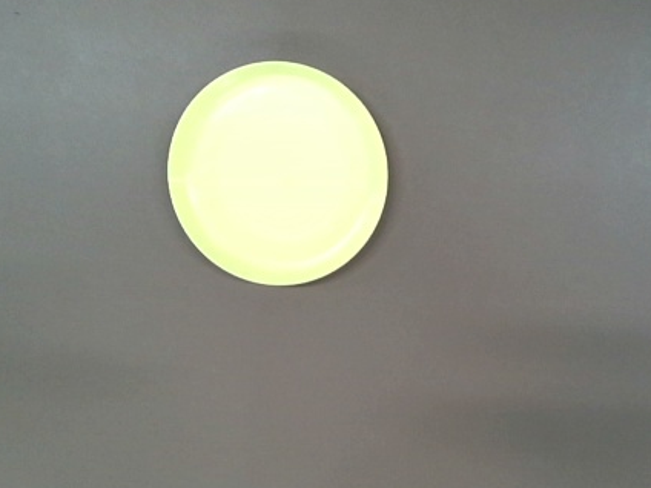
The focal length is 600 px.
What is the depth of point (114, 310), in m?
0.542
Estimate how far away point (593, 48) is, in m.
0.487
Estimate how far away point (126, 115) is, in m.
0.507
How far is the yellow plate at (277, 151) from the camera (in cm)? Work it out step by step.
True size ≈ 18.5 cm
Edges: (277, 62), (277, 284)
Size in the image = 284 - 62 = 222 px
Depth = focal length · true size / size in the image = 600 · 18.5 / 222 = 50.0 cm
